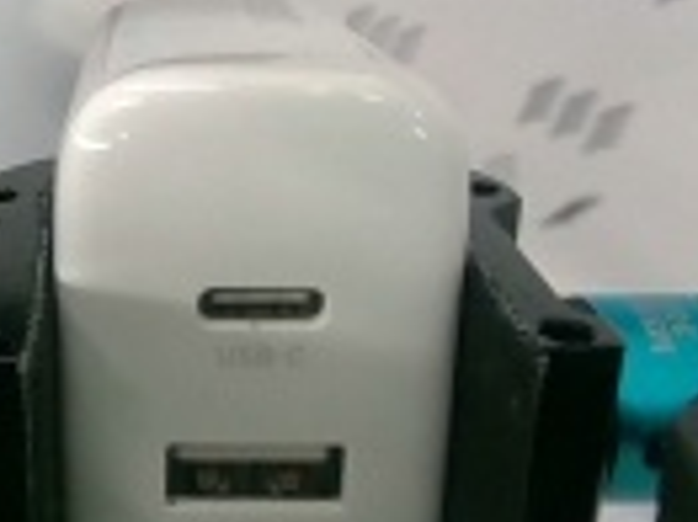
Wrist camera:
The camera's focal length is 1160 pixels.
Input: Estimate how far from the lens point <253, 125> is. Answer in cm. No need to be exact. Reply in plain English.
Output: Estimated at 8 centimeters.
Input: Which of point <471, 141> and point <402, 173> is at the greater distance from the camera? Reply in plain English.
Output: The farther one is point <471, 141>.
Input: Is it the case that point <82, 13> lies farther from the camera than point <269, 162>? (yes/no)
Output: yes
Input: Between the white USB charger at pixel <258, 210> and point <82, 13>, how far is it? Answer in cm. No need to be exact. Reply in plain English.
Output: Around 19 centimeters.
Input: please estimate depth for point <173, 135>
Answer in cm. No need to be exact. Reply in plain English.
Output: I'd say 8 centimeters.
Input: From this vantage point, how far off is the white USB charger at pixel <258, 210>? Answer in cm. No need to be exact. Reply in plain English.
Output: That's 9 centimeters.
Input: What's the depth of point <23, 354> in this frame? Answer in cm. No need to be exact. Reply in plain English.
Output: Somewhere near 8 centimeters.
